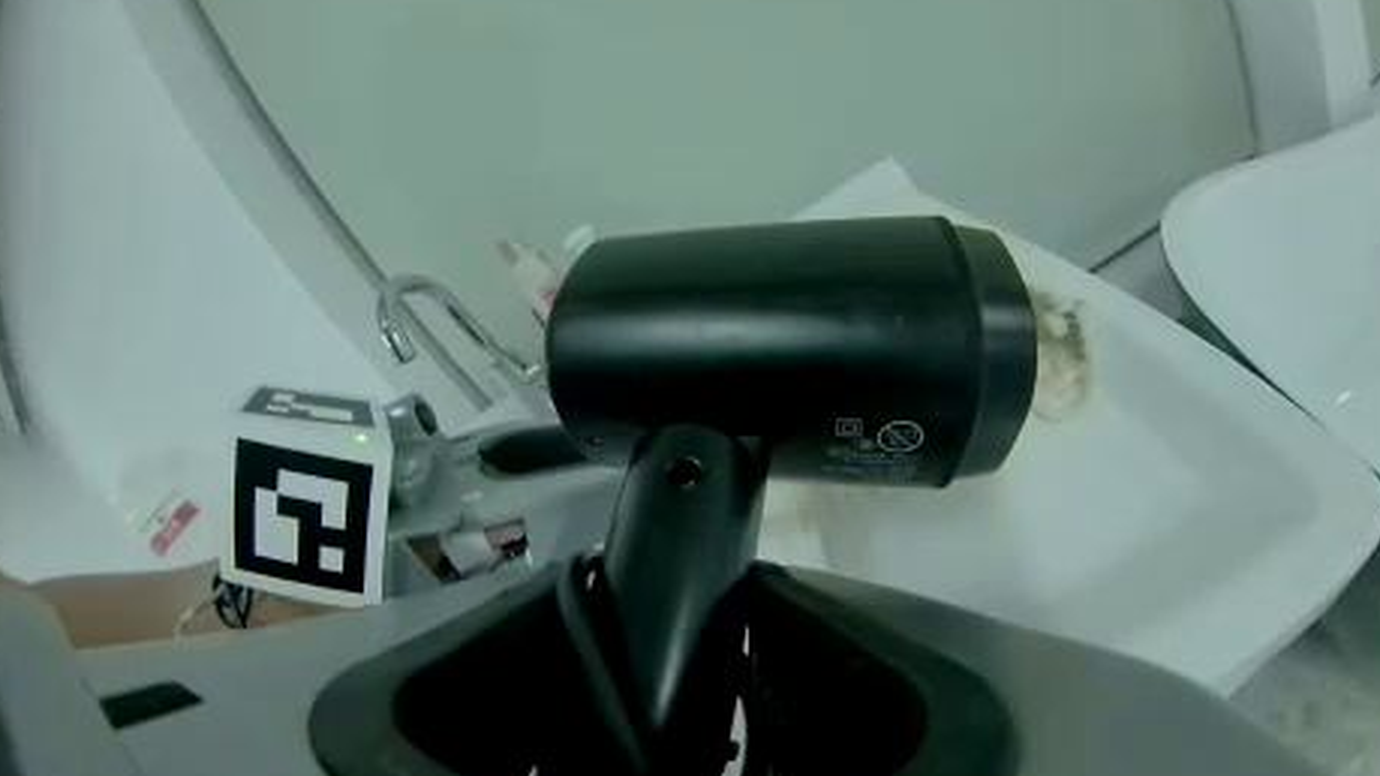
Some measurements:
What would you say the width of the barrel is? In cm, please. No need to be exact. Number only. 6
